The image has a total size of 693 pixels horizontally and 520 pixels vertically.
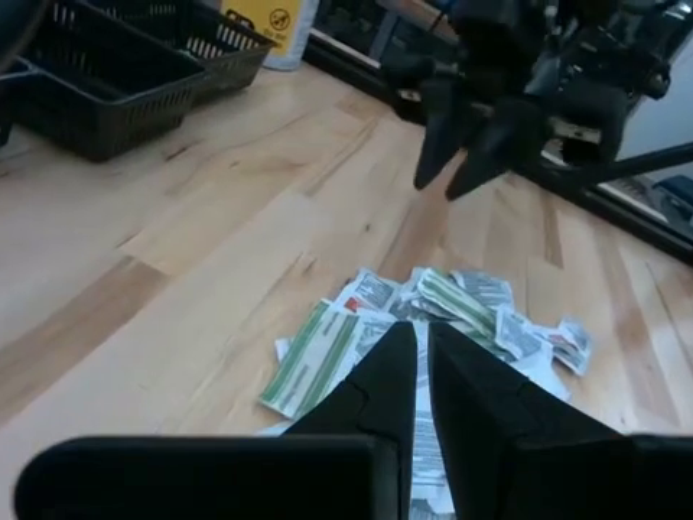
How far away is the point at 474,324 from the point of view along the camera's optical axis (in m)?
0.311

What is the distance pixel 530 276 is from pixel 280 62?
1.292 ft

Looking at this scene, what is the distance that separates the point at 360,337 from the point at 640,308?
35.1cm

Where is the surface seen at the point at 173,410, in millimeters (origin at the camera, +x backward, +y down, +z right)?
(-207, 66, -74)

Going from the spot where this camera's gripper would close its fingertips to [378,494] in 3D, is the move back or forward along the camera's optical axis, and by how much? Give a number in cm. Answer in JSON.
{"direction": "back", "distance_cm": 7.2}

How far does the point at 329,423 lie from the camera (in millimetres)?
61

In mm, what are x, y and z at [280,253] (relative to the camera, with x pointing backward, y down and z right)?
(-318, -4, -43)

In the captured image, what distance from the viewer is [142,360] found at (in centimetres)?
22.2

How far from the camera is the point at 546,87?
0.296 m

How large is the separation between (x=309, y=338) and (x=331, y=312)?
0.094 feet

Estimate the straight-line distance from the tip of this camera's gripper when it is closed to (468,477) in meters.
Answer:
0.038

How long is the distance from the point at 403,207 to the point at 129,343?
0.274 meters

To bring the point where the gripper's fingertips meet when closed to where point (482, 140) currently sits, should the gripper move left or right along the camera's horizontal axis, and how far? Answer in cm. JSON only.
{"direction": "right", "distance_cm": 7.7}

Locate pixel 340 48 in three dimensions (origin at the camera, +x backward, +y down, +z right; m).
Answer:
(-0.712, -0.321, -0.009)

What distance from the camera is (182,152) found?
0.369 metres

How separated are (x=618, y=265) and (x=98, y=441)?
59.3 centimetres

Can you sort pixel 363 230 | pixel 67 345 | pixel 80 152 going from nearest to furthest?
pixel 67 345, pixel 80 152, pixel 363 230

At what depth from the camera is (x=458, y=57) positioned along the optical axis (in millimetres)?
327

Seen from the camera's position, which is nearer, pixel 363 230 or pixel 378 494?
pixel 378 494

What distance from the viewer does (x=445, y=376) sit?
0.086 meters

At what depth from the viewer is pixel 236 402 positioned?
221 millimetres

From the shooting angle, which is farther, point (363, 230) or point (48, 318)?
point (363, 230)

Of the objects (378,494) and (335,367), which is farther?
(335,367)

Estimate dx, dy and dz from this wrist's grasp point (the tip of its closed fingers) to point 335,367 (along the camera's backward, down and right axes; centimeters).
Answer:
(-13.7, 3.6, -2.4)

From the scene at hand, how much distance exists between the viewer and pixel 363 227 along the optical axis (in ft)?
1.250

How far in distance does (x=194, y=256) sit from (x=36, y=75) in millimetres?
129

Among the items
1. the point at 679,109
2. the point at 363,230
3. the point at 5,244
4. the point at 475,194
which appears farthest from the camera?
the point at 679,109
